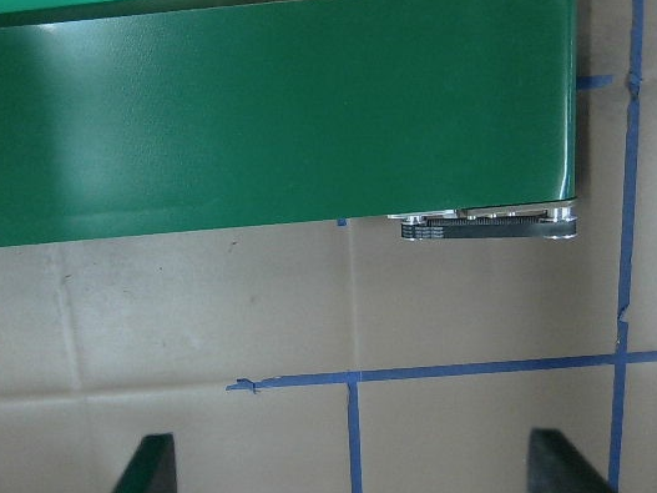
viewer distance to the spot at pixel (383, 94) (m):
0.392
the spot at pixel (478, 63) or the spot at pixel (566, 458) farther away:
spot at pixel (478, 63)
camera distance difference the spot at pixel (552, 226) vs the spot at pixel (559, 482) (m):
0.298
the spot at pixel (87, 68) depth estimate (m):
0.382
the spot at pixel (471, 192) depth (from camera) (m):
0.410
